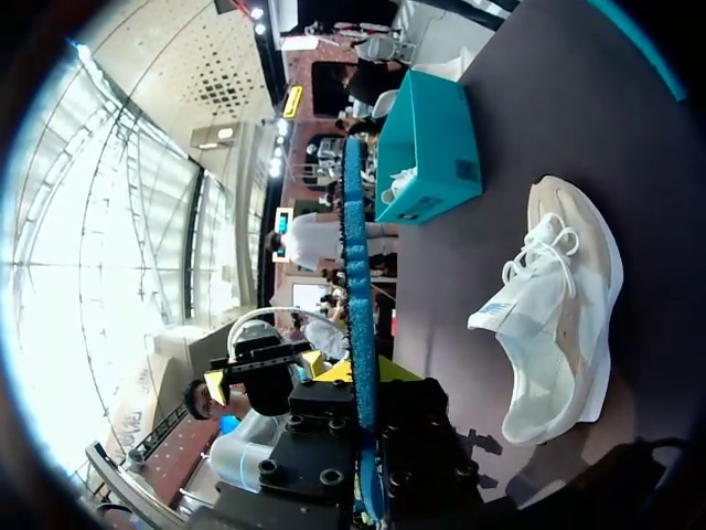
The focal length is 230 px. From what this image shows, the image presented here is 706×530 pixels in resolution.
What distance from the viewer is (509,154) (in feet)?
0.99

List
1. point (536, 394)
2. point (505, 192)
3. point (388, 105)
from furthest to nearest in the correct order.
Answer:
point (388, 105)
point (505, 192)
point (536, 394)

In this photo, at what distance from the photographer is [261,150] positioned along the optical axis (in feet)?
18.56

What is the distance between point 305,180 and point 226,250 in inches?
123.43

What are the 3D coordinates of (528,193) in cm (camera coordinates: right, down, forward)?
(23.7, -11.6, 27.2)

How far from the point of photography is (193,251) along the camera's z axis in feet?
17.03

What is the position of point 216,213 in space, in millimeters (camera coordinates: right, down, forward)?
(-4417, -1680, 5548)

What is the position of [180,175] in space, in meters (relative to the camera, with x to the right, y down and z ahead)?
(-5.206, -2.664, 4.407)

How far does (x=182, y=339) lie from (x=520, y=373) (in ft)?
20.25

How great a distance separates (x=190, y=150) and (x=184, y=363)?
5892 millimetres

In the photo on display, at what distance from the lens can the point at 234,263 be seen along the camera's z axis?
20.495 feet

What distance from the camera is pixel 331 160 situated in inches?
175.75

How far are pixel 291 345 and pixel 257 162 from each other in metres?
7.20

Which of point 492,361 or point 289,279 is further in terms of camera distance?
point 289,279

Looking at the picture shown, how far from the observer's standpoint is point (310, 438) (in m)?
0.05

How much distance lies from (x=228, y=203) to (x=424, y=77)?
6960 mm

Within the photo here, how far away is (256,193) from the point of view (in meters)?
6.20

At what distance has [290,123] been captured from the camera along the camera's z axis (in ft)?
17.95

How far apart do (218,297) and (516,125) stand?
24.372ft

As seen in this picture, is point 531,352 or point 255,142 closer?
point 531,352

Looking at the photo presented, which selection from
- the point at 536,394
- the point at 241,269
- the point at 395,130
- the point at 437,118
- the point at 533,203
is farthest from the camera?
the point at 241,269

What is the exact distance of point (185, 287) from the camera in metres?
4.90
